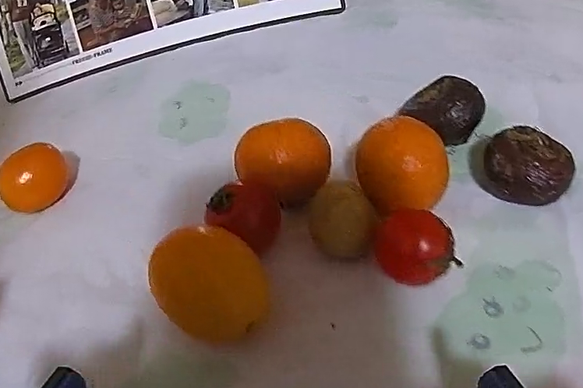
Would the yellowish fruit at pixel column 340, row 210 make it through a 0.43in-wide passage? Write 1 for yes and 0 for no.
0
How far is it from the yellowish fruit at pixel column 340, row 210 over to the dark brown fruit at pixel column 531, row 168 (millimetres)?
Best guess: 81mm.
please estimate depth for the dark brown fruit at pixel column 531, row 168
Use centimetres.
That's 17.0cm.
